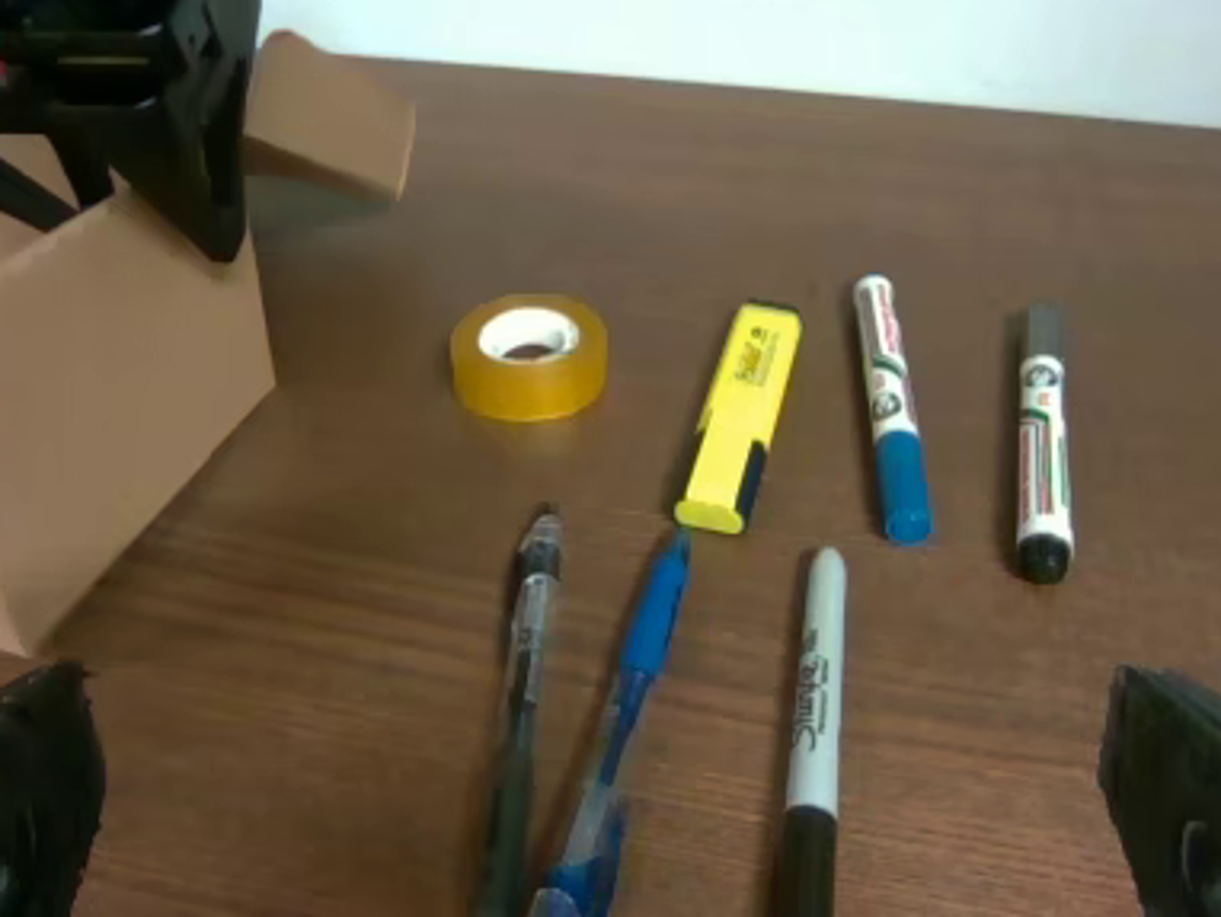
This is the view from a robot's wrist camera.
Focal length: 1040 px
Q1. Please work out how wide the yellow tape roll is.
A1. 54 mm.

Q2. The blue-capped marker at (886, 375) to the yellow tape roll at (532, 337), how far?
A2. 128 mm.

